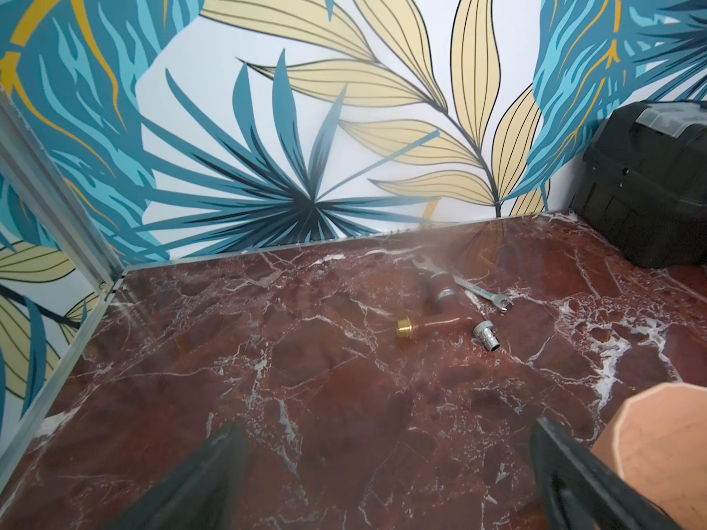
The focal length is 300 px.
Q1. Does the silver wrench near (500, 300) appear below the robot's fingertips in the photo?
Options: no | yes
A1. no

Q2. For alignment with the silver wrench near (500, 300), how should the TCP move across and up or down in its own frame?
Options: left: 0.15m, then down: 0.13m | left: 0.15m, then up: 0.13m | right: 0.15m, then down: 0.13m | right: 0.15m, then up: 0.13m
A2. right: 0.15m, then down: 0.13m

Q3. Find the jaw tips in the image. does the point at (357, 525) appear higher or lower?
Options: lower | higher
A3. lower

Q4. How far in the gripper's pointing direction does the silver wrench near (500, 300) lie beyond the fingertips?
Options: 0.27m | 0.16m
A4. 0.27m

